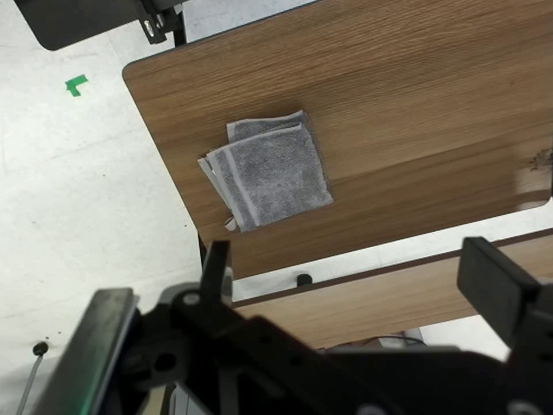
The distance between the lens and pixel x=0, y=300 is 1.81m.
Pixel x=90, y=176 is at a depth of 1.50m.
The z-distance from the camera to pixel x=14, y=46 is 1.26m.
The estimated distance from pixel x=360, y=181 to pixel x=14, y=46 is 1.15m.
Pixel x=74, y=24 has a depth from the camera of 0.57m.
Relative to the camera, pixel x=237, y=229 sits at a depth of 0.78m.
